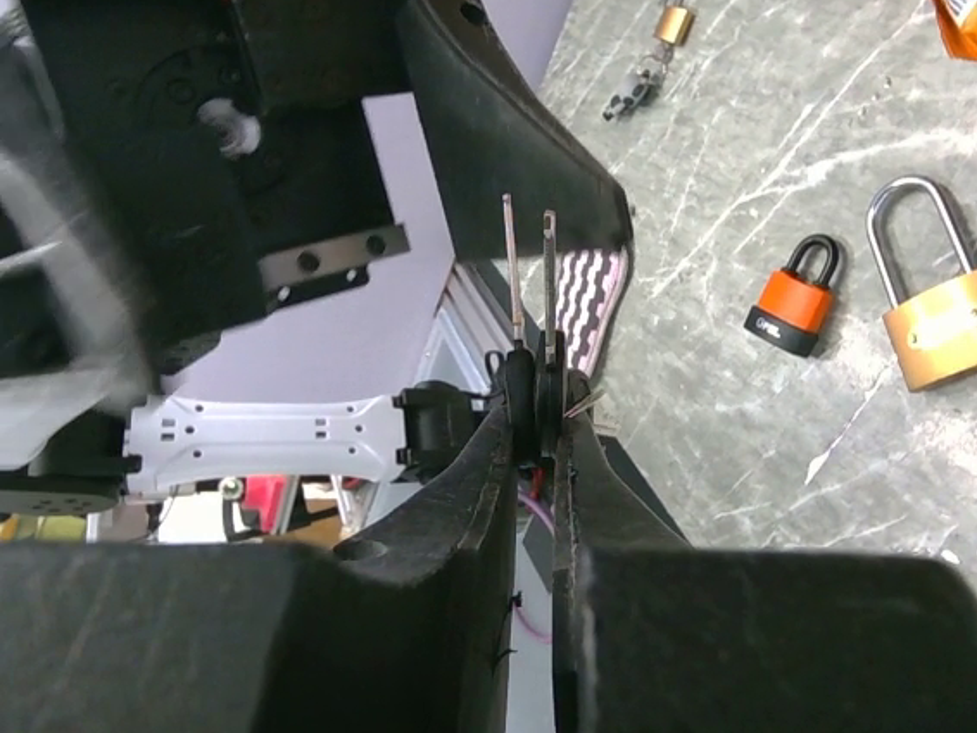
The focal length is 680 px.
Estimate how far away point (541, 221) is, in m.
0.156
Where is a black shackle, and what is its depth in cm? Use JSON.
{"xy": [815, 240], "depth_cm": 41.4}
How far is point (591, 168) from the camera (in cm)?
13.9
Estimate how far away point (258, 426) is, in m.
0.508
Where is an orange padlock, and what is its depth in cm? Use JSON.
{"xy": [791, 309], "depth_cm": 40.9}
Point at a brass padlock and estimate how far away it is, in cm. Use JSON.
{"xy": [953, 330], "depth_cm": 33.3}
